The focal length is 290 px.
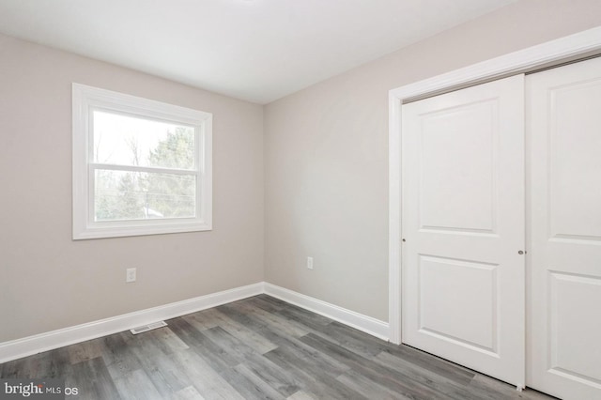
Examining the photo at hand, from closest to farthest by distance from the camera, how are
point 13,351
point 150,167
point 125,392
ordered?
point 125,392
point 13,351
point 150,167

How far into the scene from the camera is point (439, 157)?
2.25 meters

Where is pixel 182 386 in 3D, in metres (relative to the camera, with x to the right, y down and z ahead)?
(-0.77, 1.22, 1.89)

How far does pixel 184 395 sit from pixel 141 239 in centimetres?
160

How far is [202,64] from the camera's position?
8.85 feet

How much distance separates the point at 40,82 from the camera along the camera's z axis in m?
2.34

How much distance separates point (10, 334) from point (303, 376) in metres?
2.25

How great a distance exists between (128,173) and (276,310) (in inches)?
82.6

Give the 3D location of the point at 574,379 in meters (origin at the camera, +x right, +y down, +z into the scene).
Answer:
(1.62, 1.06, 1.71)

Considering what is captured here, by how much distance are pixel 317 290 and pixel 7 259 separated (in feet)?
8.70

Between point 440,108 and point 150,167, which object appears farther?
point 150,167

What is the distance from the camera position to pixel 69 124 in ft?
8.09

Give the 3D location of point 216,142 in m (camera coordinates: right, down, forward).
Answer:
(-0.99, -0.68, 3.42)

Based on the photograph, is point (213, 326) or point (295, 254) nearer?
point (213, 326)

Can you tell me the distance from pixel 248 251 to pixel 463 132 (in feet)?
8.93

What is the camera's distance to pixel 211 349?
2355 millimetres

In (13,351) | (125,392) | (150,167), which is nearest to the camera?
(125,392)

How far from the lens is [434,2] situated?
6.11 feet

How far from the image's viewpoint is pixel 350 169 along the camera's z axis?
9.25 feet

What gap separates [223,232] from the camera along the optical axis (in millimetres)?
3502

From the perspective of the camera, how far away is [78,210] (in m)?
2.49

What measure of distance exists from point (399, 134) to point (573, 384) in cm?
196
